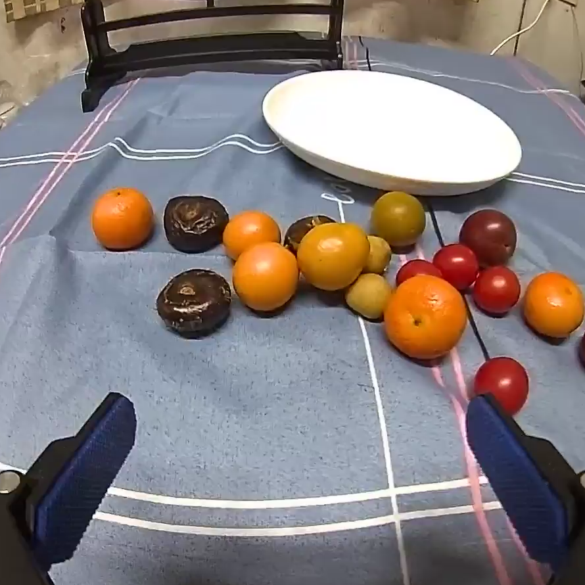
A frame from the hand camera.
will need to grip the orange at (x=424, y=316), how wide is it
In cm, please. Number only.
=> 4.2
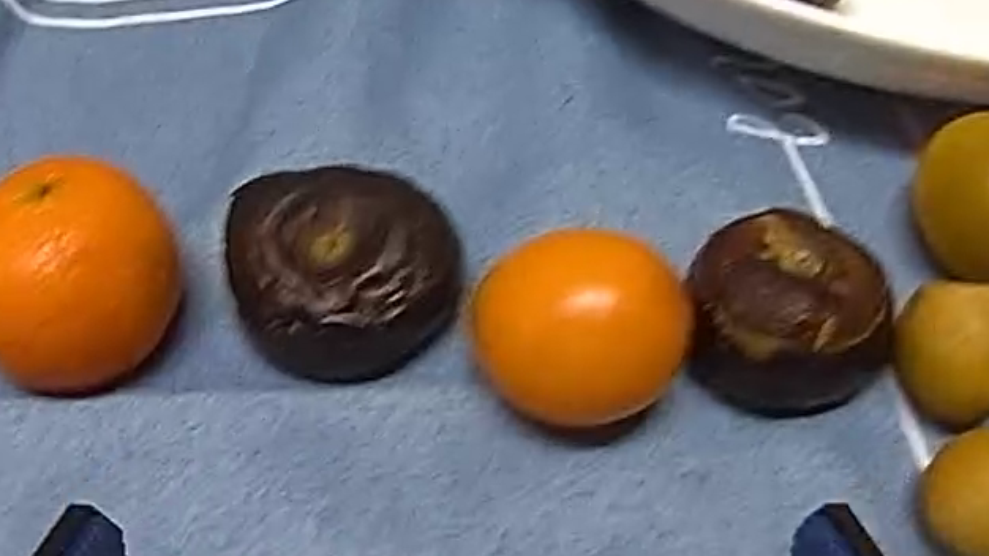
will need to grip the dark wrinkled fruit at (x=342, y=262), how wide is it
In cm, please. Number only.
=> 4.4
